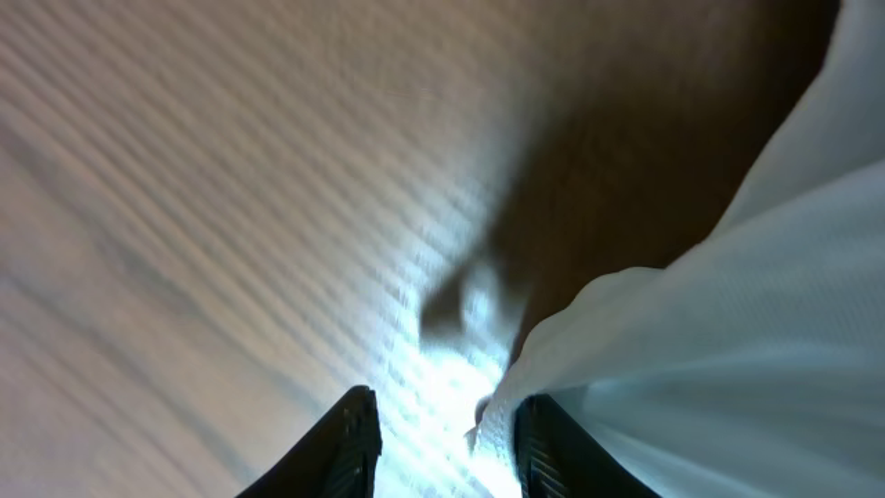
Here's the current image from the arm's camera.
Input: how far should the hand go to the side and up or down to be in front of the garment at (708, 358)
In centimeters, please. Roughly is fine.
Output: Right by 5 centimetres and up by 1 centimetre.
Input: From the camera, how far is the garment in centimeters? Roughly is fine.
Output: 9 centimetres.
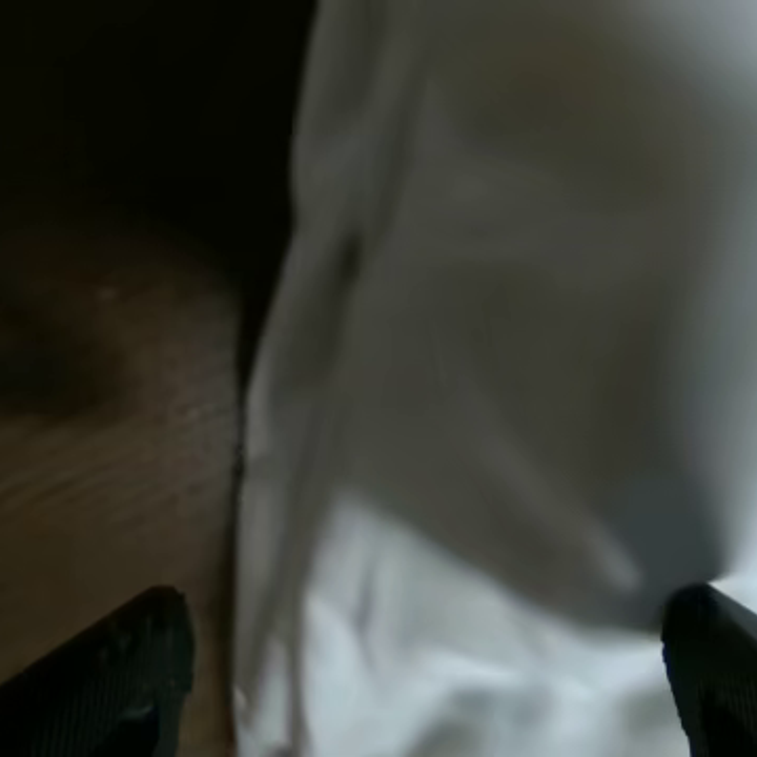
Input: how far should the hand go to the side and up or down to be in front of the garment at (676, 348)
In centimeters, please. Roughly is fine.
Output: Right by 5 centimetres and up by 2 centimetres.
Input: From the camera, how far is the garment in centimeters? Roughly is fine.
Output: 13 centimetres.
